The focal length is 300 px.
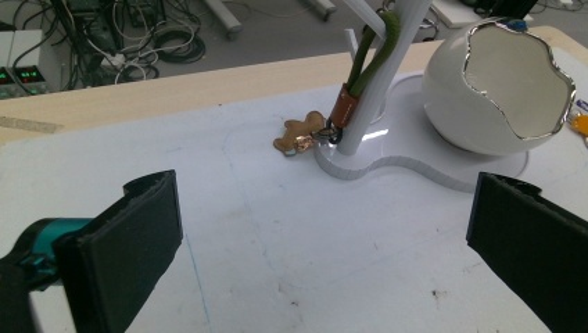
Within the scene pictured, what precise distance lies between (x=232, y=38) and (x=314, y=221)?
1.422 m

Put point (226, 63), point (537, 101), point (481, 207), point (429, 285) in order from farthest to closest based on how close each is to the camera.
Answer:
point (226, 63)
point (537, 101)
point (429, 285)
point (481, 207)

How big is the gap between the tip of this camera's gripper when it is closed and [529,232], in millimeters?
63

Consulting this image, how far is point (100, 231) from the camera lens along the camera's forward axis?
5.5 centimetres

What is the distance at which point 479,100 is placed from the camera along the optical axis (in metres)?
0.255

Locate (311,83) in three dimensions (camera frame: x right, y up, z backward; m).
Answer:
(0.022, 0.107, -0.392)

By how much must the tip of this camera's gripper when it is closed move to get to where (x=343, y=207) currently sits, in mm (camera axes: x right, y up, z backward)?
(35, -30, -162)

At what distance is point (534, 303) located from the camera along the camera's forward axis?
71 millimetres

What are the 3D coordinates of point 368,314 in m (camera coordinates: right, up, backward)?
(0.056, -0.111, -0.226)

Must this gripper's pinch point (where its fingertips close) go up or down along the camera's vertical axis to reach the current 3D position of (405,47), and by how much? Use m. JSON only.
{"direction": "up", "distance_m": 0.086}

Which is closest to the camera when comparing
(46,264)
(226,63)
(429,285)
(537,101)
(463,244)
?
(46,264)

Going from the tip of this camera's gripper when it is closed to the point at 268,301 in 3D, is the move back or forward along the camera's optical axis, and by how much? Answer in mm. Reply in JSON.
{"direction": "forward", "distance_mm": 107}

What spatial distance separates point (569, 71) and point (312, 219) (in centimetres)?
51.8

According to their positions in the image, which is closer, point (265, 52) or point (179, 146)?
point (179, 146)

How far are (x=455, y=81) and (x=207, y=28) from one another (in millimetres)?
1479

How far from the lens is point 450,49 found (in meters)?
0.276

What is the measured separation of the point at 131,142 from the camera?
281mm

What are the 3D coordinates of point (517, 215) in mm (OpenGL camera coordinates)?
(56, -12, -75)

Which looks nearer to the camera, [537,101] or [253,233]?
[253,233]

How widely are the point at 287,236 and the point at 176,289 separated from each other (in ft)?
0.302

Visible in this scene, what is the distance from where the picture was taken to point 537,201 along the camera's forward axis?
70 millimetres

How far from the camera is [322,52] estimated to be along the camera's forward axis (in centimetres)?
151.5

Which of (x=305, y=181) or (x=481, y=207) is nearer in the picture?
(x=481, y=207)

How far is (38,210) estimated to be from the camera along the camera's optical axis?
0.233m

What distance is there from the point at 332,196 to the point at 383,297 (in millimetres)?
94

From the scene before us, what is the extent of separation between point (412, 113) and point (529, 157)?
13.5cm

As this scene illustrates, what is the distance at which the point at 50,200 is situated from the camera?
23.8 centimetres
